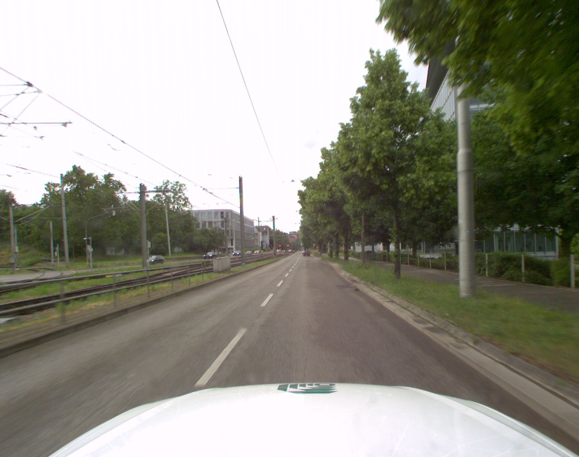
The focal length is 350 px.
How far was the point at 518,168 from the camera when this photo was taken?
11899 millimetres

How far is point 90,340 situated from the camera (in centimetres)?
635

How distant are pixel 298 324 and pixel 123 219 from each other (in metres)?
69.1

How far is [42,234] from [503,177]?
269 ft

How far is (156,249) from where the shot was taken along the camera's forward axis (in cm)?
7591

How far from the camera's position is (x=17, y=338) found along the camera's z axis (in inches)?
238

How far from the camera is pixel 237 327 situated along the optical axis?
23.1ft

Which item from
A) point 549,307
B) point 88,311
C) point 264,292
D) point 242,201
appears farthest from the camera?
point 242,201

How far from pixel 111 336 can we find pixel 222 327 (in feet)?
6.61

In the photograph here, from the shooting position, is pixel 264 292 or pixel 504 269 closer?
pixel 264 292

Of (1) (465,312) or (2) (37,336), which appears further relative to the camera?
(1) (465,312)

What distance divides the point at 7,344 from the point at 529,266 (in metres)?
17.3

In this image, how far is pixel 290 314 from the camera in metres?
8.46

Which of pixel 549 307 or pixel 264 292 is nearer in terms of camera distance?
pixel 549 307

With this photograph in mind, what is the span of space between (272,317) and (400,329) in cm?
298

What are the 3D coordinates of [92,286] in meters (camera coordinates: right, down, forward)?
(-10.58, 3.11, 19.29)

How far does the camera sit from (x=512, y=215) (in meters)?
13.7

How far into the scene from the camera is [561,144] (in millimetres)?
7890

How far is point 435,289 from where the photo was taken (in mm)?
10836

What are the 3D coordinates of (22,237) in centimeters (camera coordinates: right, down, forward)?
(-5325, 200, 7248)

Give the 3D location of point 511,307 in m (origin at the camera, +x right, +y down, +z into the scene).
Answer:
(4.93, 1.72, 7.56)

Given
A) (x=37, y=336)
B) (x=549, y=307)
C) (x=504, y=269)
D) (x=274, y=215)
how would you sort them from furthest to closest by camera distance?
(x=274, y=215)
(x=504, y=269)
(x=549, y=307)
(x=37, y=336)

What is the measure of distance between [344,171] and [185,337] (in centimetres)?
1137
